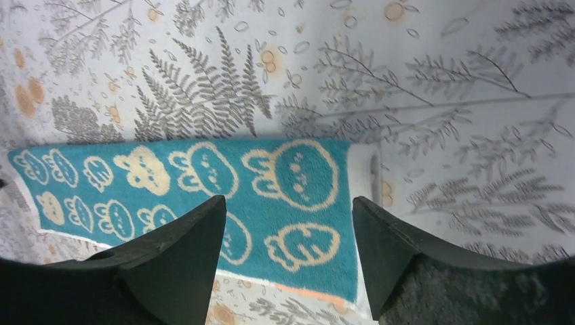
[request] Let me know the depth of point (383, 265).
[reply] ~3.9 in.
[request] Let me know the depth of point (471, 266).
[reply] ~2.4 in.
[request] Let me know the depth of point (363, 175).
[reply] ~6.7 in.
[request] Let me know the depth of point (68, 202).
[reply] ~14.7 in.
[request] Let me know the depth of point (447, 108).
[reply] ~5.9 in.
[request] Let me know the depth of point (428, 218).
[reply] ~6.8 in.
